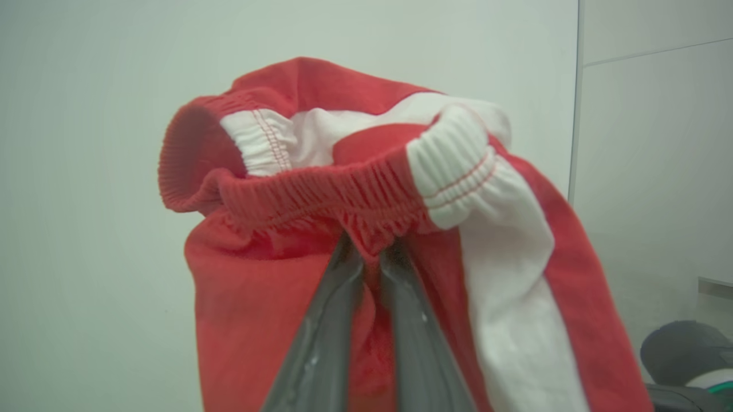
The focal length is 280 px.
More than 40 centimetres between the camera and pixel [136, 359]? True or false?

True.

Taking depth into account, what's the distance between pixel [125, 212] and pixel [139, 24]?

29 centimetres.

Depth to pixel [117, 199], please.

42 centimetres.

